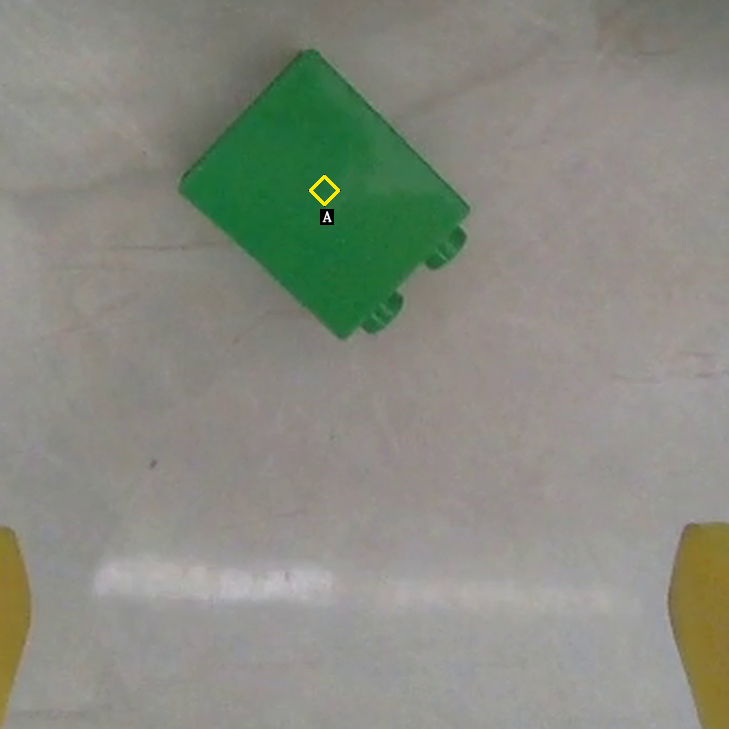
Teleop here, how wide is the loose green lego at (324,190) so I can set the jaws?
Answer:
It measures about 1.5 inches.
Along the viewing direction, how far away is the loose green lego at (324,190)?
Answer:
The depth is 5.5 inches.
